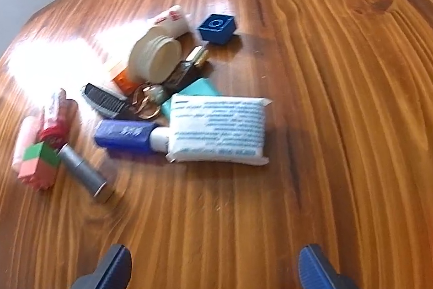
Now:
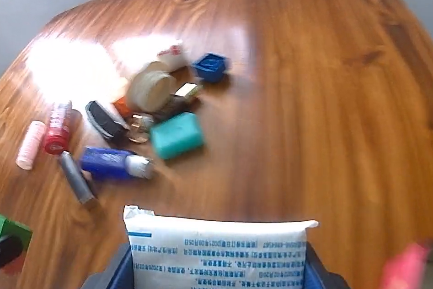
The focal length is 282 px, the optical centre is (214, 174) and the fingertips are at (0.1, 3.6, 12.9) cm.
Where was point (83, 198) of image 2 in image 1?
[95, 190]
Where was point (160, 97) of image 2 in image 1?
[167, 65]
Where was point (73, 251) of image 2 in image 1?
[93, 252]
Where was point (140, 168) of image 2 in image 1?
[163, 140]
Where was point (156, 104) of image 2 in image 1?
[164, 72]
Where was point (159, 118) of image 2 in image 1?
[170, 87]
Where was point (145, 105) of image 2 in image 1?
[151, 75]
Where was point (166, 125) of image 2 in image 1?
[179, 93]
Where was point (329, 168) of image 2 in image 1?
[368, 115]
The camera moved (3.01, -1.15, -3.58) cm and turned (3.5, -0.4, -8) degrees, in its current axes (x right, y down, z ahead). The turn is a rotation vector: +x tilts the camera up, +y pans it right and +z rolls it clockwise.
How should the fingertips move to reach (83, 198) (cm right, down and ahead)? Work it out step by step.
Same point in image 1: (95, 190)
Lens distortion: too large to triangulate
Depth ≈ 27.0 cm
Right of the camera ≈ -13.6 cm
Down from the camera ≈ 2.5 cm
From the fingertips = (right, down, depth) − fingertips = (-13.6, 2.5, 27.0) − (0.1, 3.6, 12.9) = (-13.7, -1.1, 14.1) cm
Between the fingers? no
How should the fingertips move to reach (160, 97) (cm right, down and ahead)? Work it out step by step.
Same point in image 1: (167, 65)
Lens distortion: small
Without the rotation = (167, 65) rotated by (-3.5, 0.4, 8) degrees = (184, 79)
Disparity in x = 184 − 160 = 24 px
Pixels from centre = 184 − 214 = -30 px
Depth = (focal length × move right − pixels from centre × move ahead) / disparity = (282 × 3.01 − (-30) × (-3.58)) / 24 = (848.82 − 107.4) / 24 = 741.42 / 24 = 30.9 cm
Right of the camera ≈ -6.2 cm
Down from the camera ≈ -8.8 cm
From the fingertips = (right, down, depth) − fingertips = (-6.2, -8.8, 30.9) − (0.1, 3.6, 12.9) = (-6.3, -12.4, 18.0) cm
Between the fingers? no
